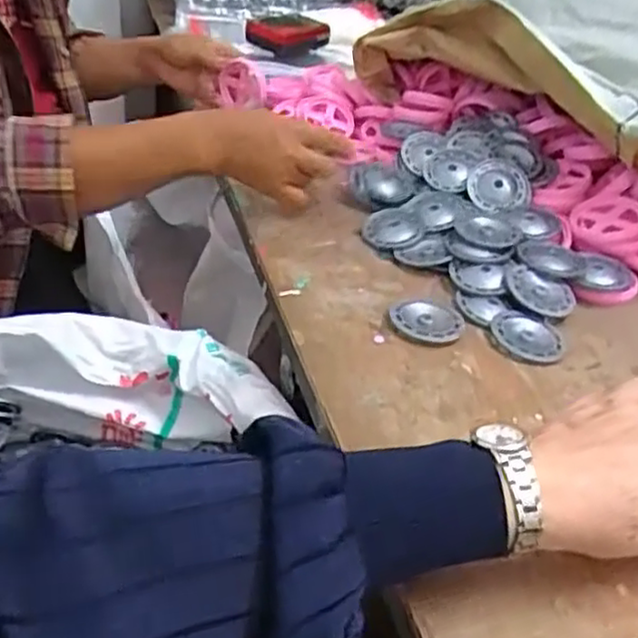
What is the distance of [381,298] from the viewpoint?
0.571 metres

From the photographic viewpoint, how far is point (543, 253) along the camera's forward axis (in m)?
0.614

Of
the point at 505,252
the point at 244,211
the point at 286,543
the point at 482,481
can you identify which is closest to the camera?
the point at 286,543

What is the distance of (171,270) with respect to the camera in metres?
1.048

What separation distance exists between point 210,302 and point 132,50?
1.049ft

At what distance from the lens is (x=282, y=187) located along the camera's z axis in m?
0.653

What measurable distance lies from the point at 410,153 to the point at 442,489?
1.616ft

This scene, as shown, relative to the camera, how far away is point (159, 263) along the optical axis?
3.403 feet

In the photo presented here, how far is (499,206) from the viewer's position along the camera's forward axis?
684mm

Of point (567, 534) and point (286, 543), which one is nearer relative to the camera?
point (286, 543)

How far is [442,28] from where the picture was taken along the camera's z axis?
81.8cm

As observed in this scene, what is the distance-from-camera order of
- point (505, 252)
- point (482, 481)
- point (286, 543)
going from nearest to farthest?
point (286, 543) < point (482, 481) < point (505, 252)

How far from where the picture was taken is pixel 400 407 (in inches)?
18.34

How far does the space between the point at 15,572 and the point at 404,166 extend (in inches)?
22.76

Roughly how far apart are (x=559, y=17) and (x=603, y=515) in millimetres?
632

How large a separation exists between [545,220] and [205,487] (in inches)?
18.68

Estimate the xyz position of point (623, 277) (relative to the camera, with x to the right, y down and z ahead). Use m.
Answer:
(0.262, -0.036, 0.612)

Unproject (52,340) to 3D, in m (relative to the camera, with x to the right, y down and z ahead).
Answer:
(-0.235, 0.019, 0.617)

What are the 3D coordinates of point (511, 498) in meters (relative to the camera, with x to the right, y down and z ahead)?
(0.086, 0.081, 0.320)

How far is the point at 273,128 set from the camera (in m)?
0.624

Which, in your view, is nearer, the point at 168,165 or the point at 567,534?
the point at 567,534

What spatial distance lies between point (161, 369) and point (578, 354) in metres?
0.355
